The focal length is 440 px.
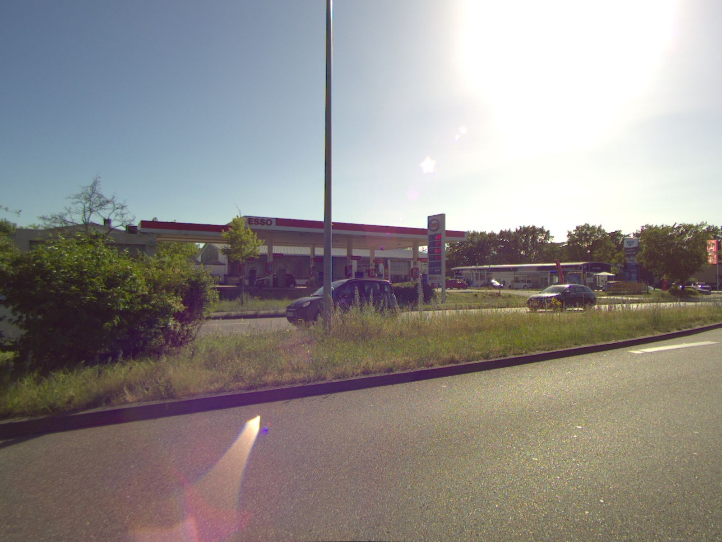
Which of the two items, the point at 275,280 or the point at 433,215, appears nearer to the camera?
the point at 433,215

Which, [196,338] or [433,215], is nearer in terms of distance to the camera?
[196,338]

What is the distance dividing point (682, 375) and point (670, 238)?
183 ft

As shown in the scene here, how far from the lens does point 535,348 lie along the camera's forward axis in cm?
804

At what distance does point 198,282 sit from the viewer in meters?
7.32

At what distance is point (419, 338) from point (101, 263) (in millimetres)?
4824

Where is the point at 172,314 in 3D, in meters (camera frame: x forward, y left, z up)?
(6.81, 2.89, -0.64)

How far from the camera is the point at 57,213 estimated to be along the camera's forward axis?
76.4 feet

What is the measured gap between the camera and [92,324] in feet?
18.4

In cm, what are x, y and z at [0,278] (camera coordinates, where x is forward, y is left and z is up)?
(513, 418, -9)

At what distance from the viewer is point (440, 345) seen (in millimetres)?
7509

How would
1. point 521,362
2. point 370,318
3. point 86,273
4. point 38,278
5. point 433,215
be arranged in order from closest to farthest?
1. point 38,278
2. point 86,273
3. point 521,362
4. point 370,318
5. point 433,215

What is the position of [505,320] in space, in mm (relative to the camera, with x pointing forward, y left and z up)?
(10490, -3398, -1115)

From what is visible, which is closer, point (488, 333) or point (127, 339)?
point (127, 339)

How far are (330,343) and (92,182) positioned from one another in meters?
20.4

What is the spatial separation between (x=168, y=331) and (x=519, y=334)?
20.9 feet

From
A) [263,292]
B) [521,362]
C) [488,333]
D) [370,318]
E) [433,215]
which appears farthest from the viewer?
[433,215]

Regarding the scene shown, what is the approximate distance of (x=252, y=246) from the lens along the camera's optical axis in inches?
1021

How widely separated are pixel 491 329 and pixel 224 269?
170 ft

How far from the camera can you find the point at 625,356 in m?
8.00

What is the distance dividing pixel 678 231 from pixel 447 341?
56781 mm

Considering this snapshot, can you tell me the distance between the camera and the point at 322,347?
6764mm

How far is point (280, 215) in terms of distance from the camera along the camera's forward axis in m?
35.9
